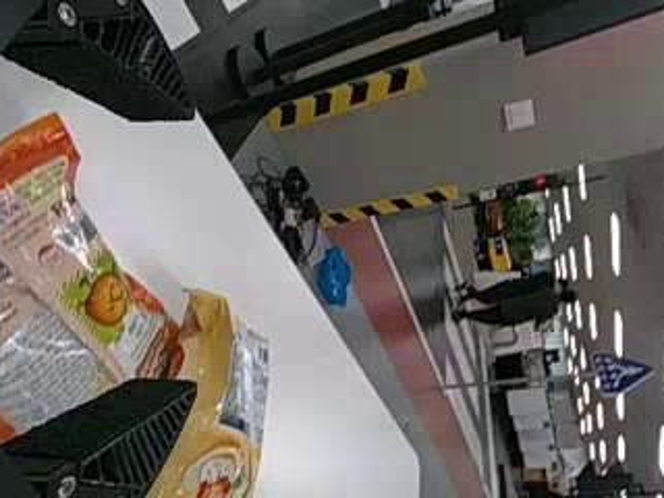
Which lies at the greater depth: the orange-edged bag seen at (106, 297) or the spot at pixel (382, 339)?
The spot at pixel (382, 339) is the more distant one.
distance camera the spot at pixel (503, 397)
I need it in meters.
8.898 m from the camera.
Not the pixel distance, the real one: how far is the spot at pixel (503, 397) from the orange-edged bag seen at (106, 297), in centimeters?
roughly 978.8 cm
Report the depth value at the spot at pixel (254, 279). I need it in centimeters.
That's 59.4 cm.
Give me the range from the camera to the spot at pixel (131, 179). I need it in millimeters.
About 430 mm from the camera.
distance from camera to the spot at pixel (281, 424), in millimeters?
Looks like 590 mm.
